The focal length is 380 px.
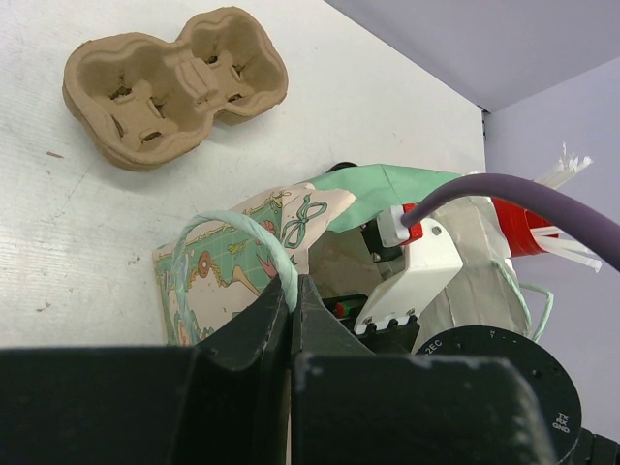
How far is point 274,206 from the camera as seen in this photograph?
0.178 m

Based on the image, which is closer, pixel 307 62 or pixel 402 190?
pixel 402 190

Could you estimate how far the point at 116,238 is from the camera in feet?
1.131

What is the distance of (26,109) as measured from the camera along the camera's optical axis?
1.051 ft

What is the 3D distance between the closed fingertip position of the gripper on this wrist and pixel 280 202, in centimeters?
4.4

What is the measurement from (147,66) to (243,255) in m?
0.244

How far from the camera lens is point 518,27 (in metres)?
0.625

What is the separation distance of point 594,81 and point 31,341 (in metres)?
0.921

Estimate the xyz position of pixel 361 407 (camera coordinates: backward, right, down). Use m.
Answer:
(-0.030, 0.004, 0.014)

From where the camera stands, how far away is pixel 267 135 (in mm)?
465

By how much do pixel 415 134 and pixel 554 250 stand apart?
28.2 cm

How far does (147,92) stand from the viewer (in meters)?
0.354

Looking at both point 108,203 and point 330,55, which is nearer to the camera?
point 108,203

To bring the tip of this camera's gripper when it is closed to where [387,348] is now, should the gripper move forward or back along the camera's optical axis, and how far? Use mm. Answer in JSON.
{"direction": "forward", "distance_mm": 89}

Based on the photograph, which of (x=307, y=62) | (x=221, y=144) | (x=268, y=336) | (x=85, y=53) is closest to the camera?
(x=268, y=336)

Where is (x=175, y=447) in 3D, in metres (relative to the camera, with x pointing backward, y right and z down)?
(-0.032, -0.011, 0.018)

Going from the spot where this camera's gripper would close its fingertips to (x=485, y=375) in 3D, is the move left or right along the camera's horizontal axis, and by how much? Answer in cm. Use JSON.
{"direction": "right", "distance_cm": 2.0}

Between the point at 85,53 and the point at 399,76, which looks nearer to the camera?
the point at 85,53

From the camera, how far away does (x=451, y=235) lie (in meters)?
0.252

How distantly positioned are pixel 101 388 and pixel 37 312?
33.7 cm

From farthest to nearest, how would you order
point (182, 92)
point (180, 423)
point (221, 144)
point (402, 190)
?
point (221, 144) > point (182, 92) > point (402, 190) > point (180, 423)

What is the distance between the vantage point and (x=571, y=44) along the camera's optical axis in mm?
650

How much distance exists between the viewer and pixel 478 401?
0.031m

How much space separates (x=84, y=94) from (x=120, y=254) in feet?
0.448

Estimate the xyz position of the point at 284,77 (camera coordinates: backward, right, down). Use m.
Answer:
(-0.406, -0.025, -0.170)

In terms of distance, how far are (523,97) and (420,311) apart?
0.739m

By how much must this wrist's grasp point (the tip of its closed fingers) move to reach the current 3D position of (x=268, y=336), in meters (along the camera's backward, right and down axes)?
(0.065, -0.004, 0.005)
